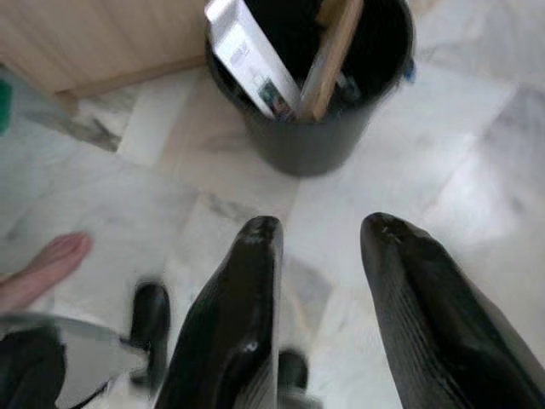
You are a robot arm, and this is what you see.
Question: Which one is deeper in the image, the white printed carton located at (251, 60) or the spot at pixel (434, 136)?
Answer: the spot at pixel (434, 136)

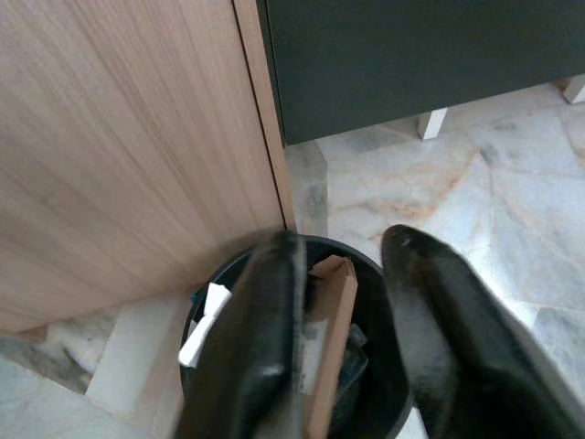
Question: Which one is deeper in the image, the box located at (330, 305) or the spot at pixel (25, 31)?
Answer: the box located at (330, 305)

